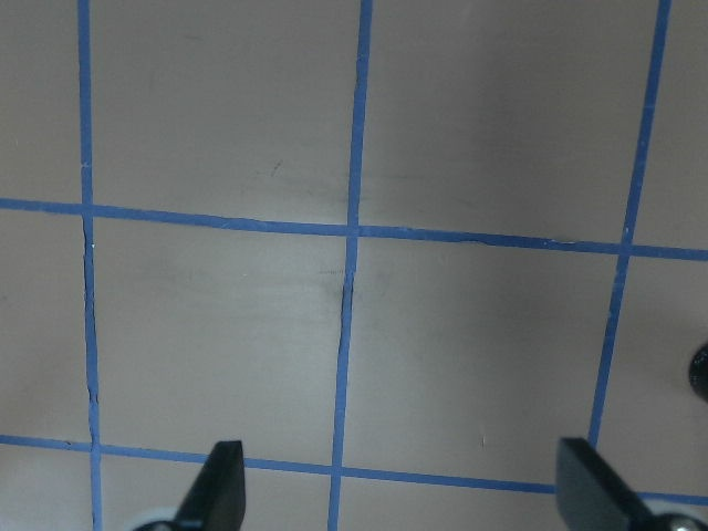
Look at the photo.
camera range to the spot at pixel column 415, row 381:
0.481 m.
depth to the spot at pixel column 354, row 25:
0.424 m.
the spot at pixel column 620, row 333 observed depth:
0.464 m.
depth of the spot at pixel column 135, row 420:
0.502 m.
depth to the spot at pixel column 51, row 335:
0.488 m.
the spot at pixel column 110, row 276 / the spot at pixel column 415, row 381 distance:
0.301 m.
